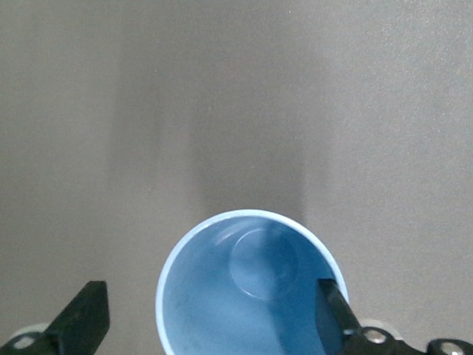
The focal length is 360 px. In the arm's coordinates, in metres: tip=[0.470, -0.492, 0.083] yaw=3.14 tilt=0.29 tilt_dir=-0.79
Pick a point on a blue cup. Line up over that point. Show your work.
Blue cup: pixel (236, 298)
Going straight down, the gripper lands at: (245, 272)
Offset right in the picture ≈ -0.005 m
Offset up in the picture ≈ -0.015 m
Picture right, in the arm's axes = (cos(yaw), sin(yaw)) = (cos(3.14), sin(3.14)) = (-1.000, 0.002)
Picture up, in the arm's axes = (-sin(yaw), cos(yaw)) = (-0.002, -1.000)
Move = offset right × picture right + offset up × picture up = -0.005 × (-1.000, 0.002) + (-0.015) × (-0.002, -1.000) = (0.005, 0.015) m
Goal = tip + move = (0.470, -0.492) + (0.005, 0.015) = (0.475, -0.477) m
Length of the move = √(0.005² + 0.015²) = 0.016 m
Lined up to begin with (within 0.02 m)? 0.016 < 0.02, so yes
